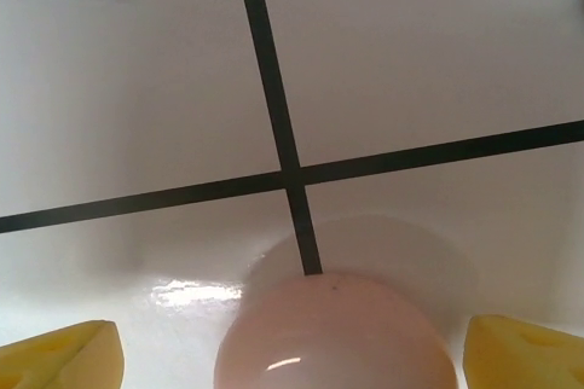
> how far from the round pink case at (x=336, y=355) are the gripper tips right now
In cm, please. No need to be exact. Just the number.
1
